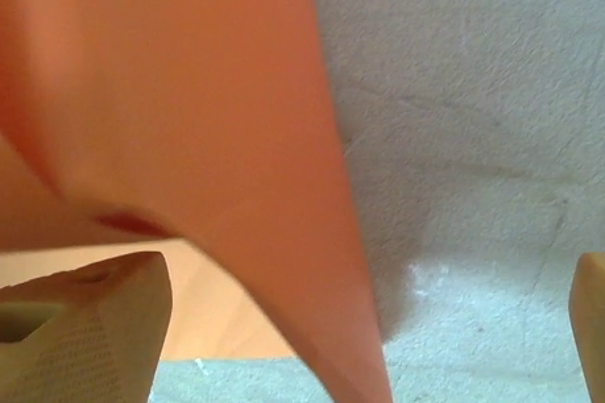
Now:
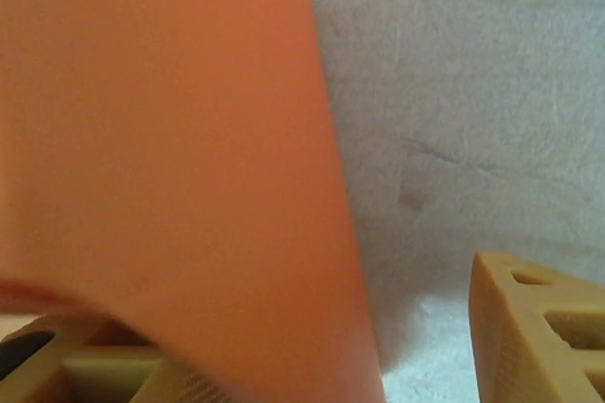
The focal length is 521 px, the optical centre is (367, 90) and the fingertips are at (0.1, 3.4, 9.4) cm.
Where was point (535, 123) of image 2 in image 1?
[447, 55]
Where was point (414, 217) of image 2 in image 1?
[345, 148]
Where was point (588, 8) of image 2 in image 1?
out of view
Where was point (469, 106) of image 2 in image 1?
[389, 41]
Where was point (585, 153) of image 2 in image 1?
[493, 81]
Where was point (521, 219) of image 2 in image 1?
[439, 145]
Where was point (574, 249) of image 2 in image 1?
[487, 171]
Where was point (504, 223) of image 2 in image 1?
[424, 149]
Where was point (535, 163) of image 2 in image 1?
[450, 93]
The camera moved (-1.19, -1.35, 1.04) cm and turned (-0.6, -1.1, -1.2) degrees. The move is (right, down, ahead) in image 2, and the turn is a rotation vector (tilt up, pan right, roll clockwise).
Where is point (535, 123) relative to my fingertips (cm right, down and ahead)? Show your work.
In image 1: (447, 55)
Lens distortion: small
Corrected for the turn = (447, 55) rotated by (0.6, 1.1, 1.2) degrees = (458, 51)
Shift in x = 458 - 535 = -77 px
Pixels from centre = 458 - 367 = 91 px
Depth = (focal length · move right - pixels from centre · move ahead) / shift = (521 · (-1.19) - 91 · 1.04) / (-77) = (-619.99 - 94.64) / (-77) = -714.63 / (-77) = 9.3 cm
Right of the camera = (x - centre x) · depth / focal length = (535 - 367) · 9.3 / 521 = 3.0 cm
Down from the camera = (y - centre y) · depth / focal length = (123 - 90) · 9.3 / 521 = 0.6 cm
From the fingertips = (right, down, depth) - fingertips = (3.0, 0.6, 9.3) - (0.1, 3.4, 9.4) = (2.9, -2.8, -0.1) cm
Between the fingers? no
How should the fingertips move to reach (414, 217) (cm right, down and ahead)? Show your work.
In image 1: (345, 148)
Lens distortion: small
Corrected for the turn = (345, 148) rotated by (0.6, 1.1, 1.2) degrees = (354, 142)
Shift in y = 142 - 217 = -75 px
Pixels from centre = 142 - 90 = 52 px
Depth = (focal length · move down - pixels from centre · move ahead) / shift = (521 · (-1.35) - 52 · 1.04) / (-75) = (-703.35 - 54.08) / (-75) = -757.43 / (-75) = 10.1 cm
Right of the camera = (x - centre x) · depth / focal length = (414 - 367) · 10.1 / 521 = 0.9 cm
Down from the camera = (y - centre y) · depth / focal length = (217 - 90) · 10.1 / 521 = 2.5 cm
From the fingertips = (right, down, depth) - fingertips = (0.9, 2.5, 10.1) - (0.1, 3.4, 9.4) = (0.8, -0.9, 0.7) cm
Between the fingers? maybe
